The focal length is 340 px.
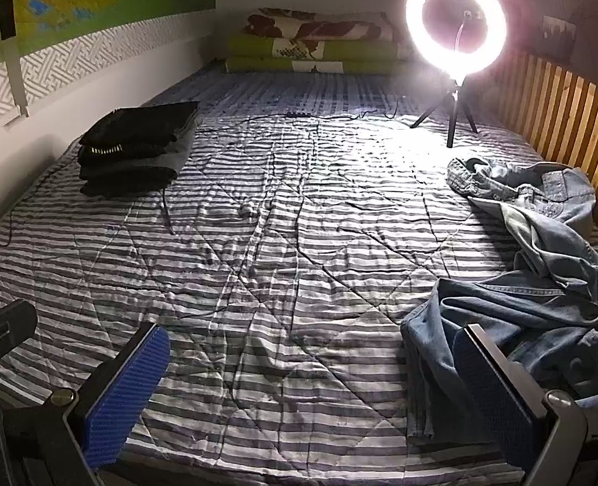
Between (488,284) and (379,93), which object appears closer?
(488,284)

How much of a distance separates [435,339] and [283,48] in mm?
1526

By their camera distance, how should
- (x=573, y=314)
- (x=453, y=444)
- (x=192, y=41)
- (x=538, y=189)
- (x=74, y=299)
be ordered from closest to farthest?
(x=453, y=444)
(x=573, y=314)
(x=74, y=299)
(x=538, y=189)
(x=192, y=41)

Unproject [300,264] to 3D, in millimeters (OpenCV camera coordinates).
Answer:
(2, 30, 471)

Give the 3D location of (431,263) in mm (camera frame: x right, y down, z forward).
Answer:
(189, 30, 459)

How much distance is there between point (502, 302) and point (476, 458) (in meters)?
0.204

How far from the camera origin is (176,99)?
3.961 ft

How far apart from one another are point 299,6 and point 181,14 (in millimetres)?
656

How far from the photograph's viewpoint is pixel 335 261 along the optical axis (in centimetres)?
47.3

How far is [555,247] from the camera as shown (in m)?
0.397

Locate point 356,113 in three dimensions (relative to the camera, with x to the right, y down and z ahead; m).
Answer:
(0.170, -0.386, 0.948)

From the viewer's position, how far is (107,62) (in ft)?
3.074

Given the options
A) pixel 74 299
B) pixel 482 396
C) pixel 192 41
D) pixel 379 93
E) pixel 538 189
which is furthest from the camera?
pixel 192 41

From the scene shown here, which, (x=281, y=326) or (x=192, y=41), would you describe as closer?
(x=281, y=326)

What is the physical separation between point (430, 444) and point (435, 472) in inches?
1.26

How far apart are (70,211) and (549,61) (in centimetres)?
124.7

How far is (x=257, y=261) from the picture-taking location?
476mm

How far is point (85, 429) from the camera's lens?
0.064m

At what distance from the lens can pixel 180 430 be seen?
0.288m

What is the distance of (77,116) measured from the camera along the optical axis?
0.880 m

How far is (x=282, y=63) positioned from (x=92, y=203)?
1199 mm

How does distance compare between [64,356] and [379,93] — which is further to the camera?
[379,93]

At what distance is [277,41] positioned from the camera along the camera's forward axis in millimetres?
1434
